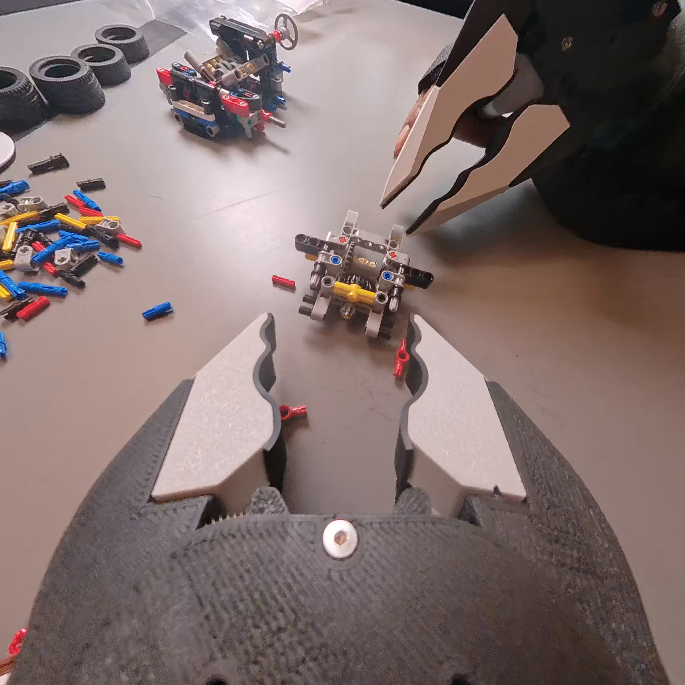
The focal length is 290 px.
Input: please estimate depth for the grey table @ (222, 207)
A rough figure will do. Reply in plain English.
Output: The grey table @ (222, 207) has a depth from the camera of 216 millimeters.
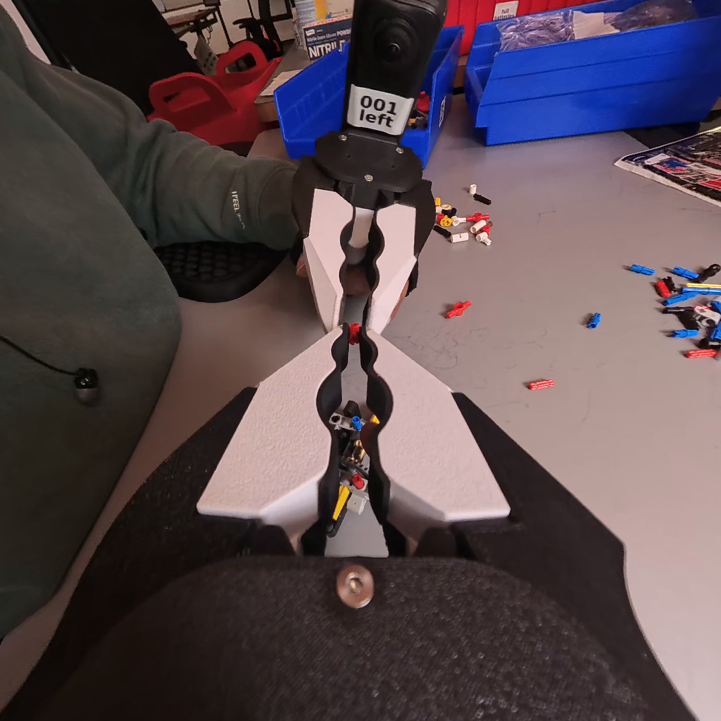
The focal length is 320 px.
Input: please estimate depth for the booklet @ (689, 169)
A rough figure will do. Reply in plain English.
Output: The booklet @ (689, 169) has a depth from the camera of 354 millimeters.
